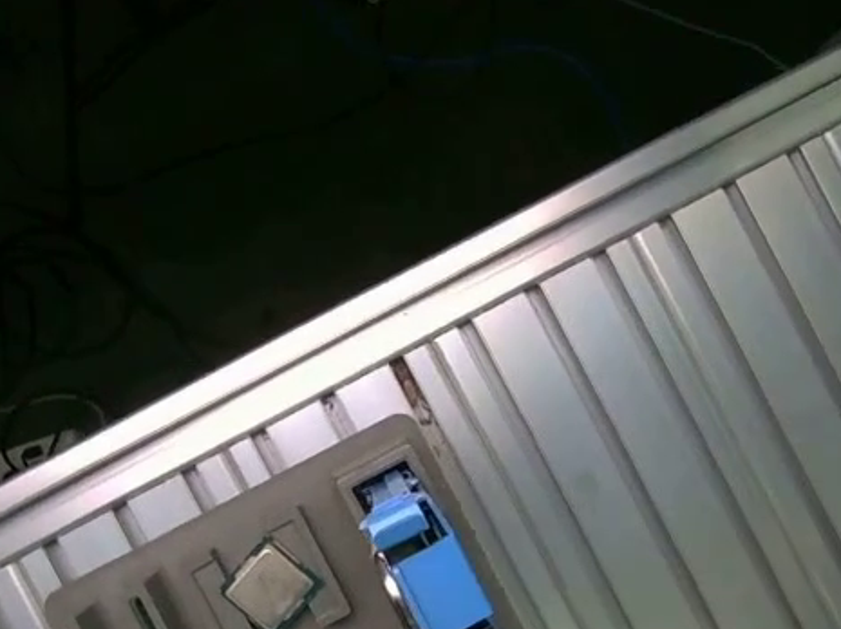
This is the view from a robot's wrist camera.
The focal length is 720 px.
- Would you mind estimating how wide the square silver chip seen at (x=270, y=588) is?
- 3.7cm
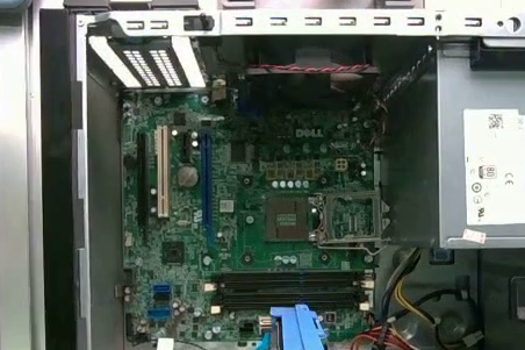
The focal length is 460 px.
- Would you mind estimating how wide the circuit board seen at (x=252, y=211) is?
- 24.4cm
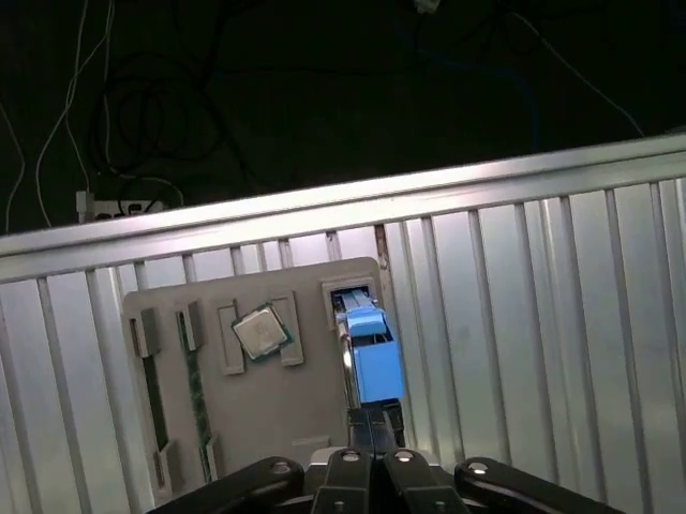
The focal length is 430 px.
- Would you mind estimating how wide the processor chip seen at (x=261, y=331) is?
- 3.5cm
